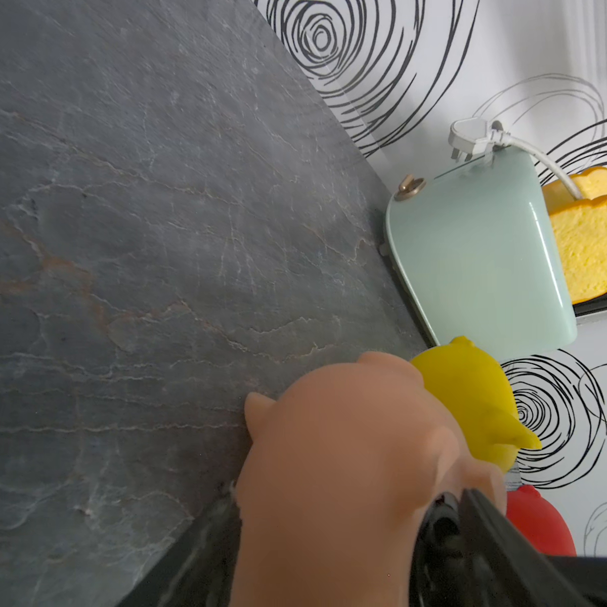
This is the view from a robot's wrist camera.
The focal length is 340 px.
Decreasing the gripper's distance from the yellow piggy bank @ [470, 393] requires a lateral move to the right.
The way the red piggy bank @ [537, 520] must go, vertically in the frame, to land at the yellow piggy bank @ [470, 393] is up.
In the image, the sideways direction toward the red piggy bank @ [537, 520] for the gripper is right.
